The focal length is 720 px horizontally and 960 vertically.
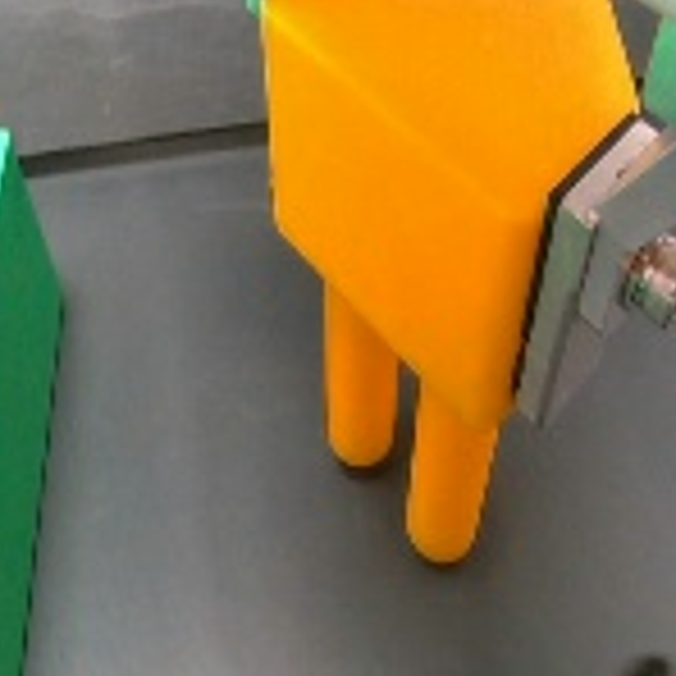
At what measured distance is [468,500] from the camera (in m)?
0.170

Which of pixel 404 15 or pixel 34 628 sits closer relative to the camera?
pixel 404 15

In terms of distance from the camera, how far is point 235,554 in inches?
7.66

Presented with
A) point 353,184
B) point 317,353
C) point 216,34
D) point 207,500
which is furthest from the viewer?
point 216,34

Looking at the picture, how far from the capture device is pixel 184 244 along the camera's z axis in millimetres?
262

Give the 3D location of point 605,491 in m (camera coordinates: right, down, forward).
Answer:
(0.077, 0.033, 0.201)

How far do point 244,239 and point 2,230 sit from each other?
0.085 m

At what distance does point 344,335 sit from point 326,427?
46 mm

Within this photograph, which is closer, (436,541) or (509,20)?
(509,20)

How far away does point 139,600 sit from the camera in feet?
0.619

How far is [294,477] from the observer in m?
0.208

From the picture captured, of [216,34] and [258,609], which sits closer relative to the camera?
[258,609]

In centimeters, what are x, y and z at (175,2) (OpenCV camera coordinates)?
(-6.1, -9.5, 27.9)

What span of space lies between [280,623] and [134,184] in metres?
0.152

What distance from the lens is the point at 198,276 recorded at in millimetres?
253

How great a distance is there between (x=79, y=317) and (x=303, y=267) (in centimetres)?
7.6

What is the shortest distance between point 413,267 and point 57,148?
198 millimetres

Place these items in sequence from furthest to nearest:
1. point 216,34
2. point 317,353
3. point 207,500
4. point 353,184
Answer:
point 216,34
point 317,353
point 207,500
point 353,184

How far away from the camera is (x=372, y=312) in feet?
0.480

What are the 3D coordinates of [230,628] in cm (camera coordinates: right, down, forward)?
(-2.8, 5.6, 18.4)

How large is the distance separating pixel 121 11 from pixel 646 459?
222mm

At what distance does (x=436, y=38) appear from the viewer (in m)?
0.133

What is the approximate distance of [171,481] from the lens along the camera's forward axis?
0.208 metres
